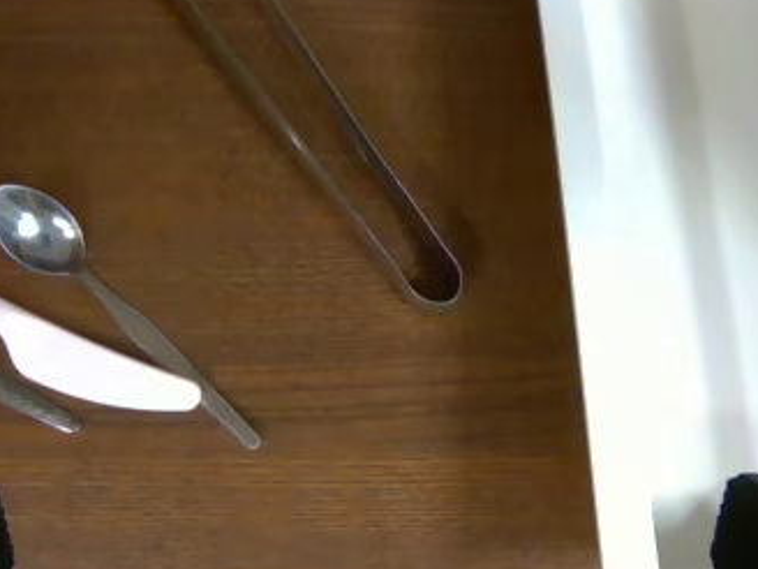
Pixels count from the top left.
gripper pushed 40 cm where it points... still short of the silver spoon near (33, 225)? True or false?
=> False
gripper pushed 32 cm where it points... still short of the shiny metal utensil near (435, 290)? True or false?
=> False
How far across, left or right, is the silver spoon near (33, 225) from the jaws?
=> Estimate: 4.9 in left.
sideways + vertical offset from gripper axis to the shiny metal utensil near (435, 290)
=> Go 1.1 in right and 2.8 in down.
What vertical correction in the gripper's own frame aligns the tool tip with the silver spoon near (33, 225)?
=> It's 1.7 in down.
